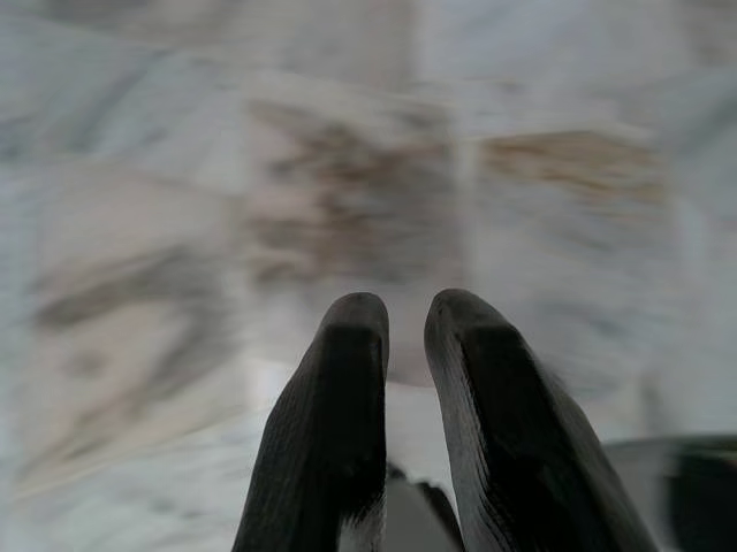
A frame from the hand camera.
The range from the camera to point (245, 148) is 82.3 centimetres.
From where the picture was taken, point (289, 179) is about 81.4 centimetres away.
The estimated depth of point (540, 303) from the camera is 79.4 centimetres.
